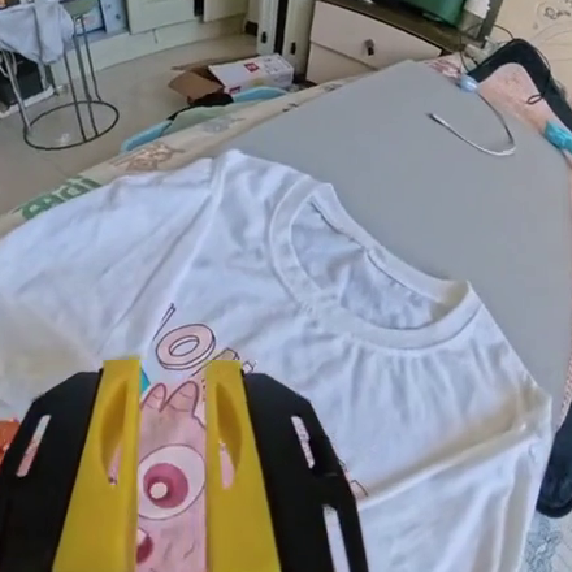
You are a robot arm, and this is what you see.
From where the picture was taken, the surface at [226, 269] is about 30.9 cm away.
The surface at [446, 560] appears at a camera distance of 20.7 cm.
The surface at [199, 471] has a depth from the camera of 20.5 cm.
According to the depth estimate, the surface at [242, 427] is 8.4 cm from the camera.
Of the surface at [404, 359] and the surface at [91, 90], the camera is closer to the surface at [404, 359].
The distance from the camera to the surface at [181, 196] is 35.2 cm.
